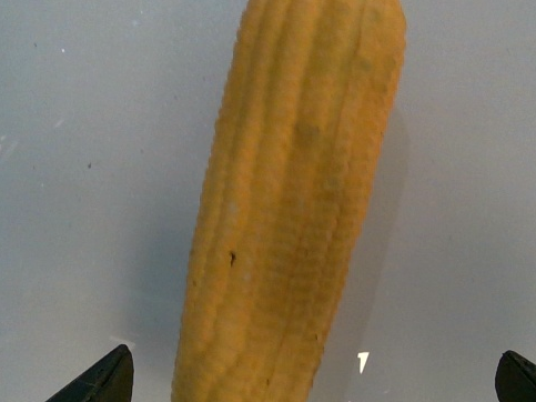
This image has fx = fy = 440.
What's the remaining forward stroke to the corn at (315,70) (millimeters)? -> 44
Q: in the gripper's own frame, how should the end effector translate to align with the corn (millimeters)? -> right 1, up 57
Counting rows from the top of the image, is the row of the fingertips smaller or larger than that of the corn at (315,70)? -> larger
